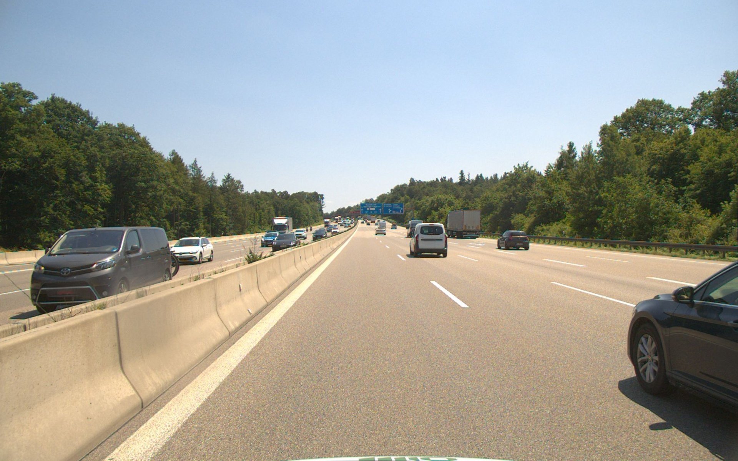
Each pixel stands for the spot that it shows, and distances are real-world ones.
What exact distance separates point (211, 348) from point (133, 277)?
28.2 ft

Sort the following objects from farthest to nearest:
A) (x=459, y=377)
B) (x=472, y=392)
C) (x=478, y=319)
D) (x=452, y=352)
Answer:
(x=478, y=319)
(x=452, y=352)
(x=459, y=377)
(x=472, y=392)

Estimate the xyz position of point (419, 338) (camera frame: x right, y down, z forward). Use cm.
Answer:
(63, 151, 879)

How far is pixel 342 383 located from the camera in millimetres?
6126

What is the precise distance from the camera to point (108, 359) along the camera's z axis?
4.87m

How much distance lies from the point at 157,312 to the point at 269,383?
4.25 ft

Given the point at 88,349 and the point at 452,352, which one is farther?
the point at 452,352

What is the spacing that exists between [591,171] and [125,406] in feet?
226

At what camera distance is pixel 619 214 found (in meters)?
61.9

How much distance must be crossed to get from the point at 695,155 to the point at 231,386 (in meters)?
78.2

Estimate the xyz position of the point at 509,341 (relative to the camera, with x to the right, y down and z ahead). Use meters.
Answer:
(1.86, 1.51, 8.57)

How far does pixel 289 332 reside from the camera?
30.1 ft

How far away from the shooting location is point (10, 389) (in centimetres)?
356

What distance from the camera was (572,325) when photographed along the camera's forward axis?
996 cm

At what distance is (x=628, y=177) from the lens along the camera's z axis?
61267 mm

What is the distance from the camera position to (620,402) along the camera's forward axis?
5577 millimetres

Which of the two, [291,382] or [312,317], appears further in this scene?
[312,317]

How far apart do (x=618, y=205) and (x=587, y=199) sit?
7.39 metres

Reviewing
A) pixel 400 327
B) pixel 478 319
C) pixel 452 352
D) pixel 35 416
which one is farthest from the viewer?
pixel 478 319

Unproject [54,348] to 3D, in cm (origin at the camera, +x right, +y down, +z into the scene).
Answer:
(-213, 77, 413)

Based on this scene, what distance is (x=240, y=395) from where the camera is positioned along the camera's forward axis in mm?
5720

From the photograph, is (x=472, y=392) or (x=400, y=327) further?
(x=400, y=327)

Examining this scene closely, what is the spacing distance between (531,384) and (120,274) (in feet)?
38.7
